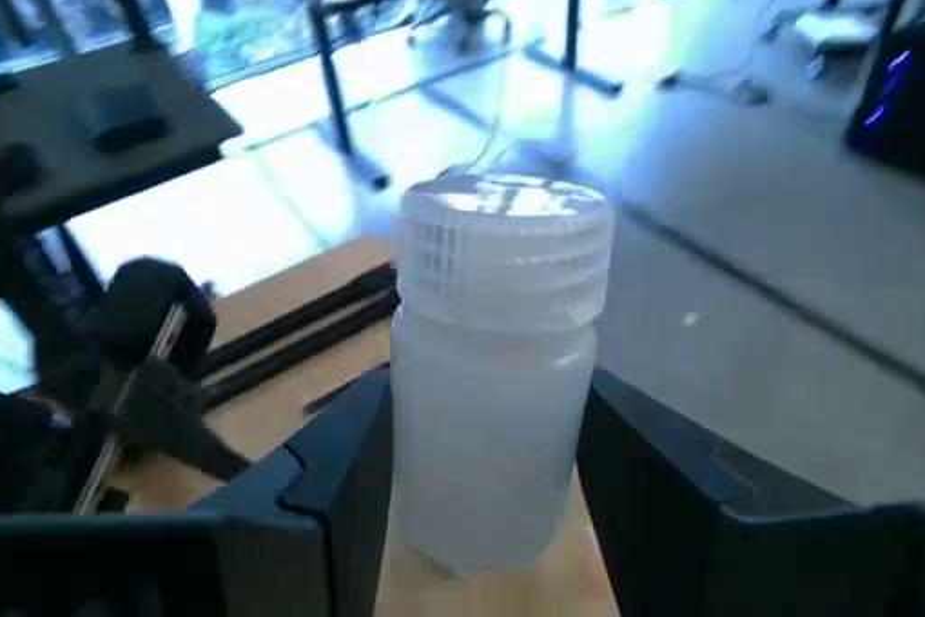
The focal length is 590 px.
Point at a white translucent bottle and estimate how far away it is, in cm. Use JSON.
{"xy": [505, 236], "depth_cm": 7.5}
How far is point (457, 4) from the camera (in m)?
3.80
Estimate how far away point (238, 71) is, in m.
3.62
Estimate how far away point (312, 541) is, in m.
0.06
